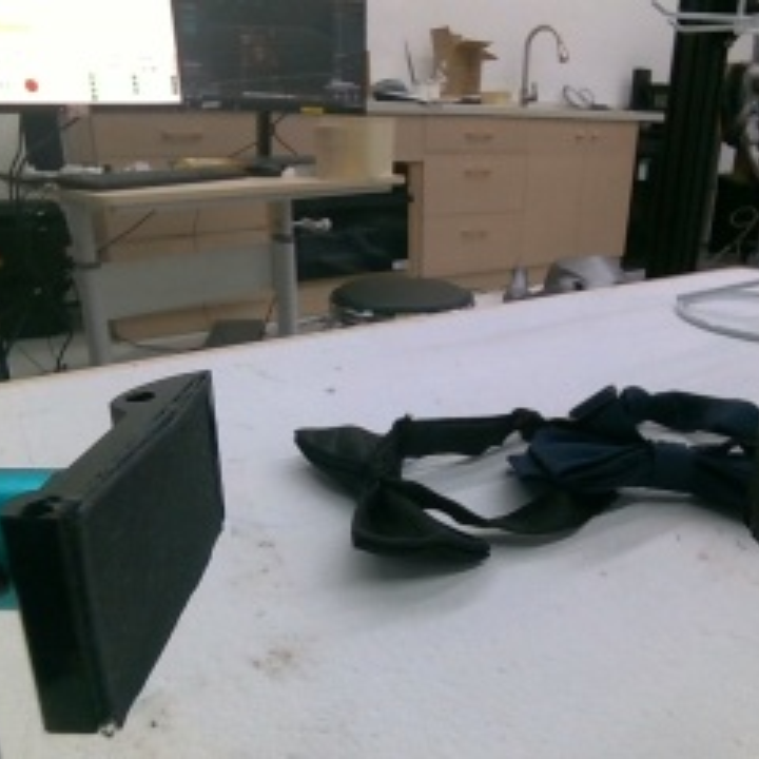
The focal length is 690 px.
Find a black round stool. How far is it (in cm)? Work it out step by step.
Position in the image: (377, 295)
Endpoints: (333, 303), (459, 287)
Size in pixels = √((459 - 333)² + (303 - 287)²) = 127 px
True size ≈ 28.9 cm
Depth = focal length · true size / size in pixels = 690 · 28.9 / 127 = 157.0 cm
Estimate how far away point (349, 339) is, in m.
0.452
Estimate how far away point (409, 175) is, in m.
2.948
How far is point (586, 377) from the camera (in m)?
0.391
